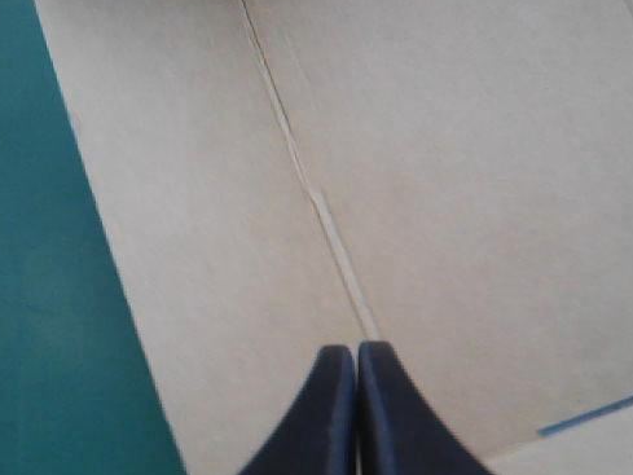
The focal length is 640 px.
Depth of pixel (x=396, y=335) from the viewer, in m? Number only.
0.324
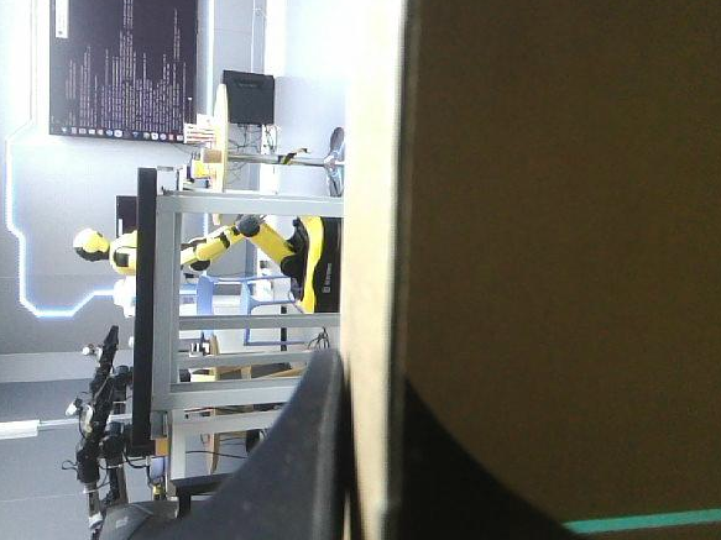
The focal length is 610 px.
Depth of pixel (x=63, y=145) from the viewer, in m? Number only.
4.394
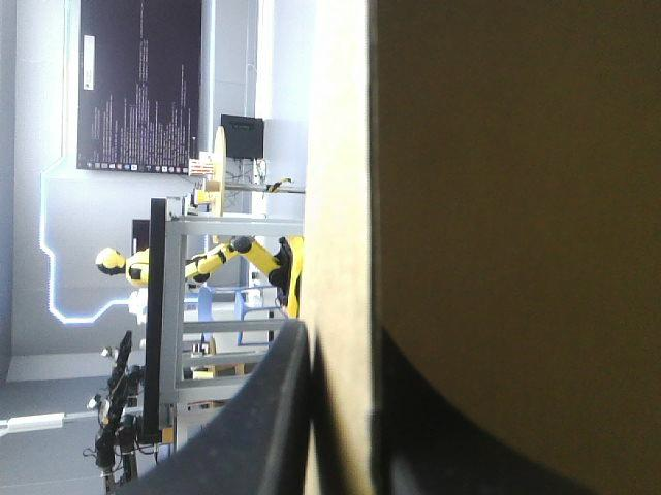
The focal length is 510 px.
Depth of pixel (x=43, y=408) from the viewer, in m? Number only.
4.074
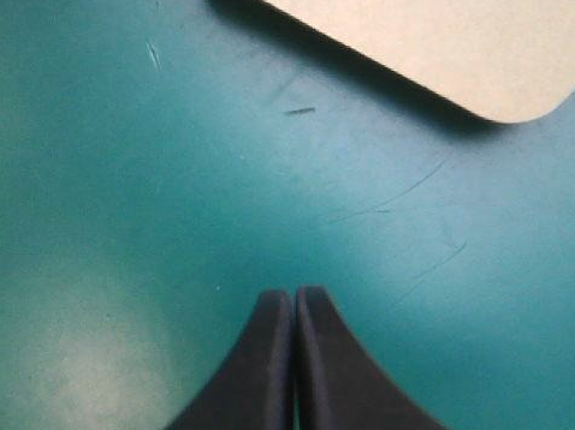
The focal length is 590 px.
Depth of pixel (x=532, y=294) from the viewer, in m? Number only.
0.183
